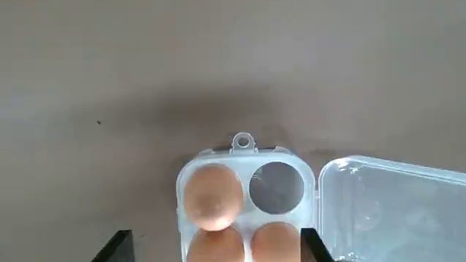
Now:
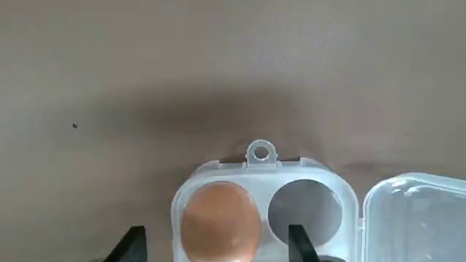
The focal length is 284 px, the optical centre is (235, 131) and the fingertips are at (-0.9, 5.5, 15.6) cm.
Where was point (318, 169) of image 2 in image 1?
[286, 154]
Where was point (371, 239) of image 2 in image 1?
[325, 206]
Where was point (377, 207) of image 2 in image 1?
[329, 181]
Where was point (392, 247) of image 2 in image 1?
[342, 212]
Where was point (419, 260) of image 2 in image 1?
[361, 221]
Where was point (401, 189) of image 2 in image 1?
[345, 168]
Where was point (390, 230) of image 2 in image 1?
[339, 199]
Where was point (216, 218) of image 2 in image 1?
[210, 190]
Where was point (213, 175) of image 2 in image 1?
[208, 158]
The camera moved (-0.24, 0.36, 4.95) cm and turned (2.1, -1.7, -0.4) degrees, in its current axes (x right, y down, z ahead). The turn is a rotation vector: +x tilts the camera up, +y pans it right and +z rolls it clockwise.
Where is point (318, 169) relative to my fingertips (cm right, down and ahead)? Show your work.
Match in image 1: (286, 154)
Lens distortion: small
With the camera's turn undone = (286, 154) rotated by (-2.1, 1.7, 0.4) degrees = (295, 165)
Disparity in x = 295 - 318 = -23 px
Pixels from centre = 295 - 235 = 60 px
Depth = (focal length · move right - pixels from centre · move ahead) / disparity = (284 · (-0.24) - 60 · 4.95) / (-23) = (-68.16 - 297) / (-23) = -365.16 / (-23) = 15.9 cm
Right of the camera = (x - centre x) · depth / focal length = (318 - 235) · 15.9 / 284 = 4.6 cm
Down from the camera = (y - centre y) · depth / focal length = (169 - 131) · 15.9 / 284 = 2.1 cm
From the fingertips = (right, down, depth) - fingertips = (4.6, 2.1, 15.9) - (-0.9, 5.5, 15.6) = (5.5, -3.4, 0.3) cm
Between the fingers? no
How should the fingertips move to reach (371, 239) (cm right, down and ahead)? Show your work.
Match in image 1: (325, 206)
Lens distortion: small
With the camera's turn undone = (325, 206) rotated by (-2.1, 1.7, 0.4) degrees = (335, 219)
Disparity in x = 335 - 371 = -36 px
Pixels from centre = 335 - 235 = 100 px
Depth = (focal length · move right - pixels from centre · move ahead) / disparity = (284 · (-0.24) - 100 · 4.95) / (-36) = (-68.16 - 495) / (-36) = -563.16 / (-36) = 15.6 cm
Right of the camera = (x - centre x) · depth / focal length = (371 - 235) · 15.6 / 284 = 7.5 cm
Down from the camera = (y - centre y) · depth / focal length = (239 - 131) · 15.6 / 284 = 5.9 cm
From the fingertips = (right, down, depth) - fingertips = (7.5, 5.9, 15.6) - (-0.9, 5.5, 15.6) = (8.4, 0.4, 0.0) cm
Between the fingers? no
